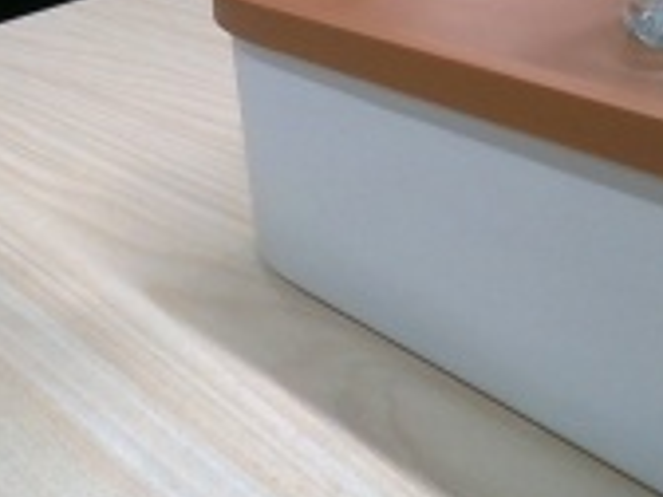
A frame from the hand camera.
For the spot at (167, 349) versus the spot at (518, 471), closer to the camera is the spot at (518, 471).
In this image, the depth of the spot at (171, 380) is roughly 25.1 cm.
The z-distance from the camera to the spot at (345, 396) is 24.7 cm.
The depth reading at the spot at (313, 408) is 24.3 cm.
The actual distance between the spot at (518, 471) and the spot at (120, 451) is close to 10.2 cm.
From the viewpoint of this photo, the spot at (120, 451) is 22.9 cm away.
